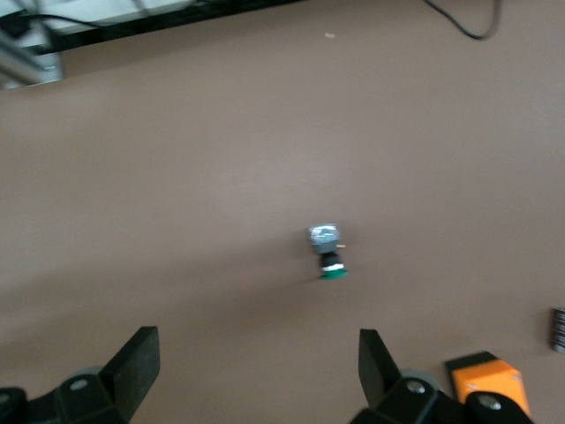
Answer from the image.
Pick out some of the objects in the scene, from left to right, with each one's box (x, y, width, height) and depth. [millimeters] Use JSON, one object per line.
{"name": "small green and silver bottle", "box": [309, 223, 39, 57], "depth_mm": 479}
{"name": "orange and black box", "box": [445, 352, 86, 63], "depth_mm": 468}

